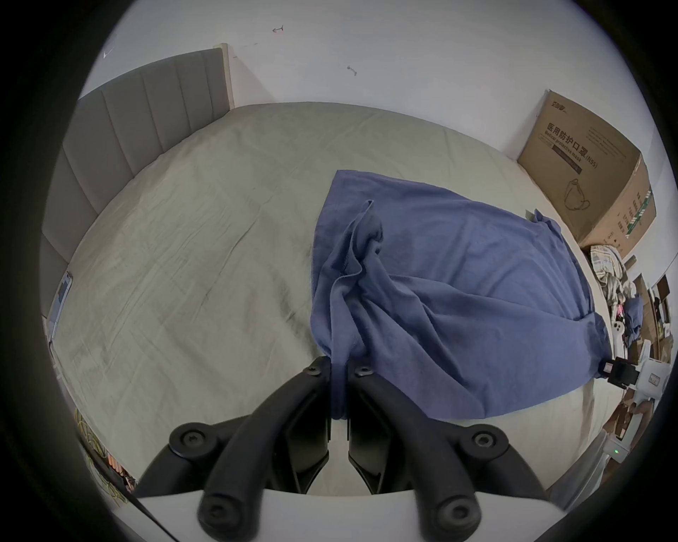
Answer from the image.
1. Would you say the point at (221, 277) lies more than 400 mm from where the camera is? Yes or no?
no
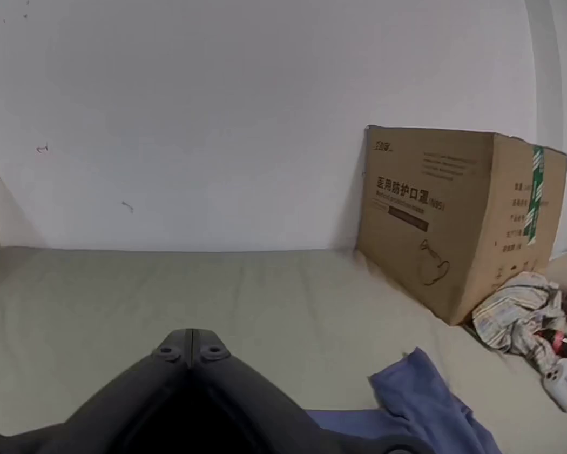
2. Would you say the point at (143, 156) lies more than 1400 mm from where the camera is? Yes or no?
no
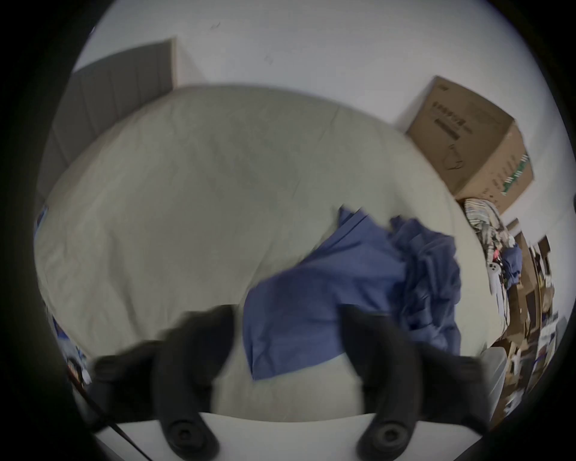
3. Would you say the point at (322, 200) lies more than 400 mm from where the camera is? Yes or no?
no
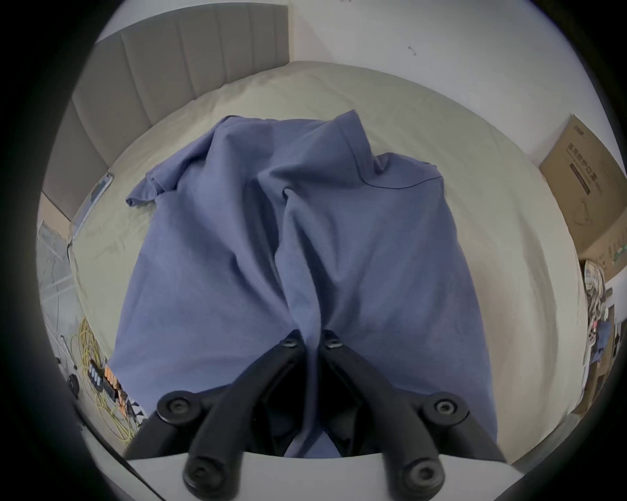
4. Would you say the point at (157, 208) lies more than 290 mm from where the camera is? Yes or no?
no
